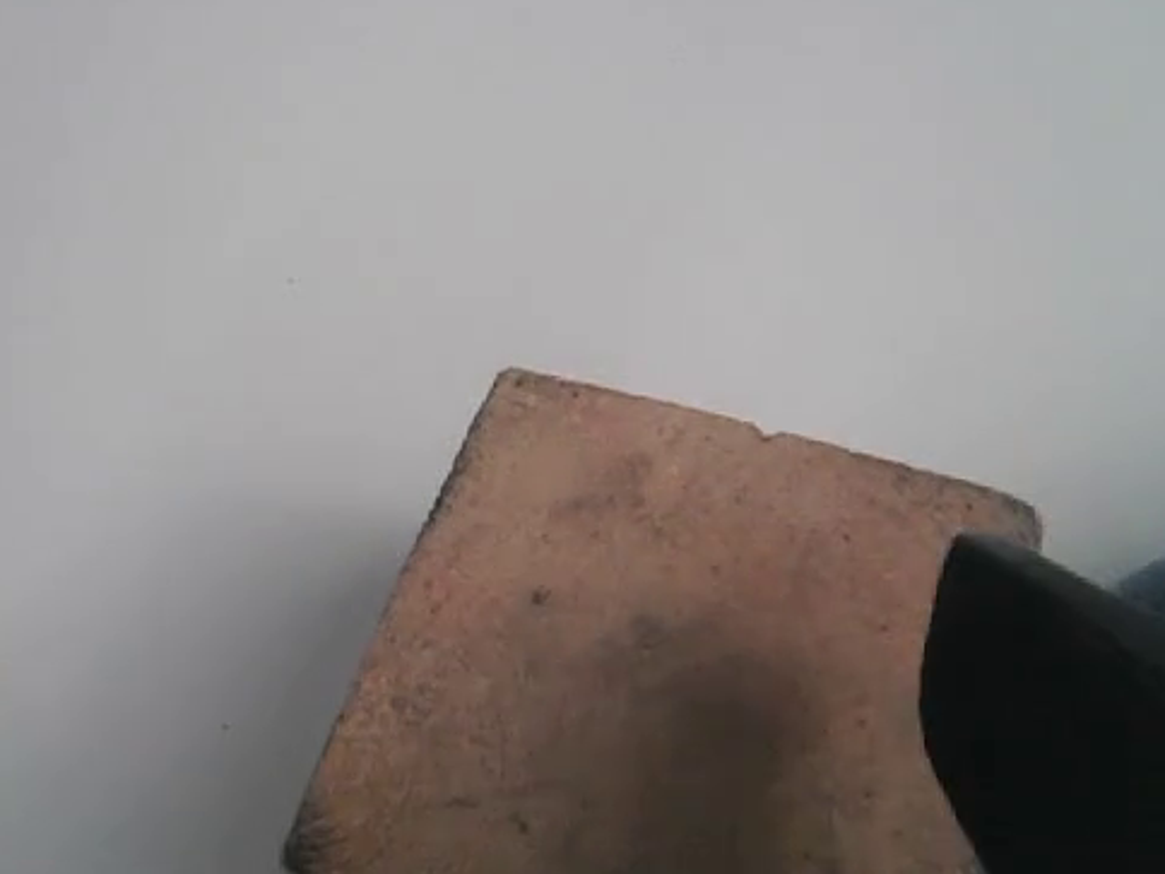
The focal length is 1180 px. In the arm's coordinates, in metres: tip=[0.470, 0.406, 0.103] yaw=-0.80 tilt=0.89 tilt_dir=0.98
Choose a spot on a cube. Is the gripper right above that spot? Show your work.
Cube: at (651, 706)
Going straight down, the gripper lands at: (495, 730)
Error right in the picture ~ 0.018 m
Error up in the picture ~ 0.003 m
Picture right, in the arm's axes = (cos(yaw), sin(yaw)) = (cos(-0.80), sin(-0.80)) = (0.697, -0.717)
Picture up, in the arm's axes = (-sin(yaw), cos(yaw)) = (0.717, 0.697)
Move = error right * picture right + error up * picture up = 0.018 * (0.697, -0.717) + 0.003 * (0.717, 0.697) = (0.015, -0.011) m
Target = tip + move = (0.470, 0.406) + (0.015, -0.011) = (0.485, 0.395) m
Distance to move = sqrt(0.015**2 + (-0.011)**2) = 0.019 m
Lined up (within 0.02 m)? 0.019 < 0.02, so yes
